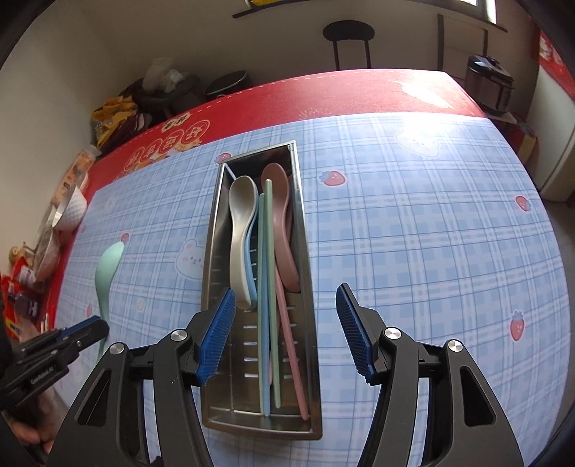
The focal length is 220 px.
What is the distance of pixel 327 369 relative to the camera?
0.523ft

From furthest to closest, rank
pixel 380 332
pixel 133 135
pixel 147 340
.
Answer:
1. pixel 133 135
2. pixel 147 340
3. pixel 380 332

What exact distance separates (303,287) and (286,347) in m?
0.064

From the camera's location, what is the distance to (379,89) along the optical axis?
0.313m

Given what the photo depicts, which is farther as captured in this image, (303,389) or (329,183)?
(329,183)

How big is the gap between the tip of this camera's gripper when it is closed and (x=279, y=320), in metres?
0.067

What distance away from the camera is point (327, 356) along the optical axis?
16.5cm

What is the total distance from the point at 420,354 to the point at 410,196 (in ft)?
0.620

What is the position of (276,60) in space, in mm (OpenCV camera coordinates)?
(-37, -916, 868)

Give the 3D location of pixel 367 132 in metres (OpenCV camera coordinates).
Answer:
(0.117, -0.148, 0.268)

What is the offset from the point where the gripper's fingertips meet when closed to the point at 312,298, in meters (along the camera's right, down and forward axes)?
(0.019, 0.005, 0.023)

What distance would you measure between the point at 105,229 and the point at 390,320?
20.23 inches

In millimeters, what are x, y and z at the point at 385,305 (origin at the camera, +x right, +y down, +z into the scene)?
(87, 57, 170)

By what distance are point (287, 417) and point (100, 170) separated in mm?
862

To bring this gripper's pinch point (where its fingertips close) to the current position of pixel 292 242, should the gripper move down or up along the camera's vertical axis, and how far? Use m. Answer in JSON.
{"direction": "up", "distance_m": 0.033}

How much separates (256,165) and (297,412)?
264 mm

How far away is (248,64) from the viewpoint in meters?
0.891

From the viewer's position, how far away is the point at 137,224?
1.054ft

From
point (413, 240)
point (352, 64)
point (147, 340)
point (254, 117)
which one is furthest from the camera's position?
point (352, 64)

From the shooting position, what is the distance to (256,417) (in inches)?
5.73

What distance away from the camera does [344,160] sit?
0.254m

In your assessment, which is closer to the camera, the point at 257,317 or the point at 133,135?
the point at 257,317

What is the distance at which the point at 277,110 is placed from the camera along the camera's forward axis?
35.0cm

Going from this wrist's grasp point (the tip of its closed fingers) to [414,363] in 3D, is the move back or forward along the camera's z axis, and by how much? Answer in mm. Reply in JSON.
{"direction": "back", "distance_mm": 73}

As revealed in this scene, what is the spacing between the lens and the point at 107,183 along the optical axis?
464 millimetres

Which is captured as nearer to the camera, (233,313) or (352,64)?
(233,313)

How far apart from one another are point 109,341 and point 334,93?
56.0cm
